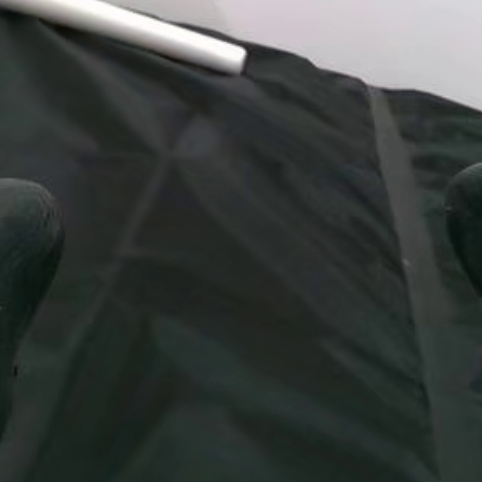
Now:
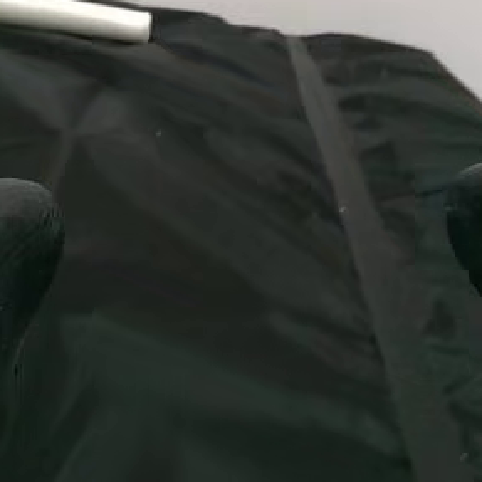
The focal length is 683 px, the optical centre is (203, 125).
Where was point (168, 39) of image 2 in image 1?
[258, 75]
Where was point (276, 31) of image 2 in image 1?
[360, 80]
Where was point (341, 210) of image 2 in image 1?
[404, 263]
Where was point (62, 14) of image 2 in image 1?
[164, 37]
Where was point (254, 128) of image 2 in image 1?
[331, 172]
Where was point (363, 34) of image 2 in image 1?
[446, 95]
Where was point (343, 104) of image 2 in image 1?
[415, 161]
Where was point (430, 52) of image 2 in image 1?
out of view
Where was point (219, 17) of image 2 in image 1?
[307, 60]
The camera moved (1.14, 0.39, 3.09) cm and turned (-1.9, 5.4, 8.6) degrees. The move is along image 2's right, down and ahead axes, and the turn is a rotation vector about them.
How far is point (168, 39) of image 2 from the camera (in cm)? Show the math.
Match in image 1: (258, 75)
Lens distortion: small
Corrected for the turn = (258, 75) rotated by (1.9, -5.4, -8.6) degrees = (184, 50)
Disparity in x = 184 - 168 = 16 px
Pixels from centre = 184 - 203 = -19 px
Depth = (focal length · move right - pixels from centre · move ahead) / disparity = (683 · 1.14 - (-19) · 3.09) / 16 = (778.62 - (-58.71)) / 16 = 837.33 / 16 = 52.3 cm
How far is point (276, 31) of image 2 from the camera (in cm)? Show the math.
Match in image 1: (360, 80)
Lens distortion: small
Corrected for the turn = (360, 80) rotated by (1.9, -5.4, -8.6) degrees = (284, 40)
Disparity in y = 40 - 31 = 9 px, too small to triangulate
Estimated depth ≈ 57.8 cm
